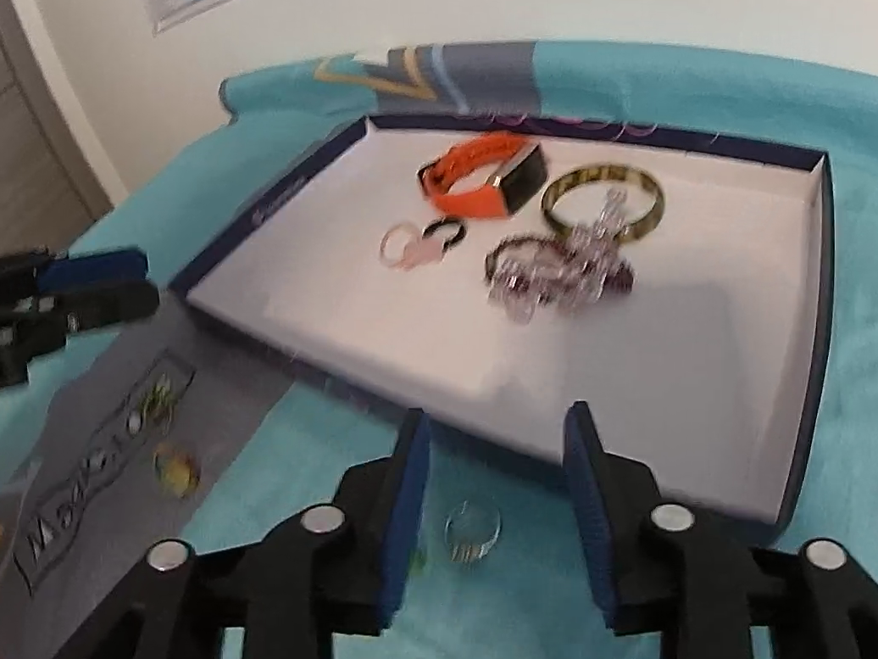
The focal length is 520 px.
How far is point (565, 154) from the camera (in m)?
0.281
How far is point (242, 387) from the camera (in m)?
0.223
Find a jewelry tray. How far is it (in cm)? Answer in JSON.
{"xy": [699, 371], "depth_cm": 17.7}
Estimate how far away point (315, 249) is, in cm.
28.6
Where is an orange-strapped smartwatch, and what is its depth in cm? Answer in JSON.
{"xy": [520, 175], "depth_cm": 26.1}
